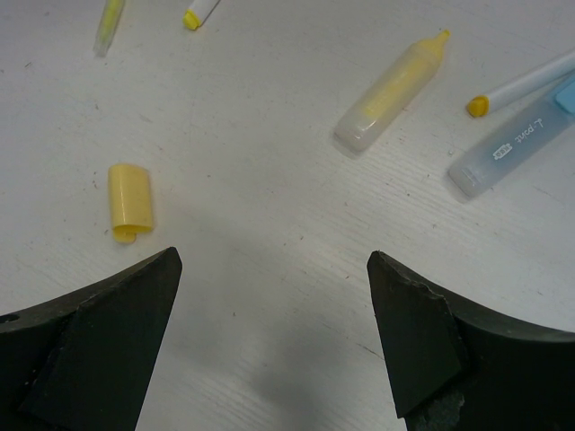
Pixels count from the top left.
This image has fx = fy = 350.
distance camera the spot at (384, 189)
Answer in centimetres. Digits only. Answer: 21.3
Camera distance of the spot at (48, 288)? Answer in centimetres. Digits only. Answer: 21.0
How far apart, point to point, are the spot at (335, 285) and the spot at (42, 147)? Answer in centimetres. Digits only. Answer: 21.3
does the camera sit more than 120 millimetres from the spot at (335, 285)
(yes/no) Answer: yes
